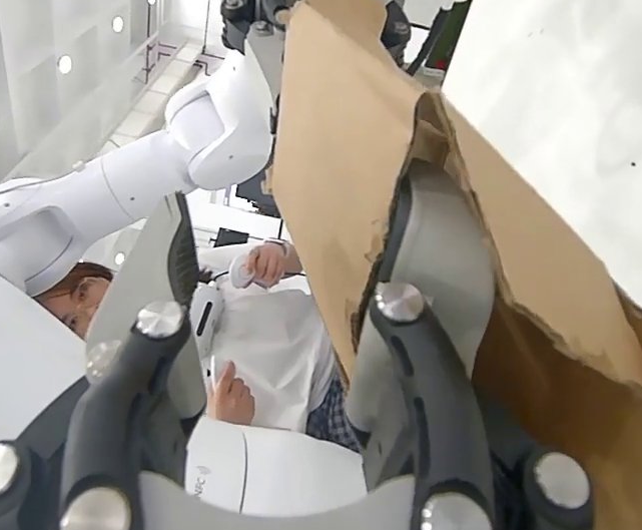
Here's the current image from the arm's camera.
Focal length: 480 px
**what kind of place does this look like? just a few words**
a bright white indoor room, like a lab

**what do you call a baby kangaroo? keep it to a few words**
a joey

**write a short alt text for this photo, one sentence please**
a robot gripper holds the edge of a piece of brown cardboard while a person in a white top is seen behind it.

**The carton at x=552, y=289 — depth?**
That's 0.3 feet.

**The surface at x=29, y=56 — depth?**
I'd estimate 13.9 feet.

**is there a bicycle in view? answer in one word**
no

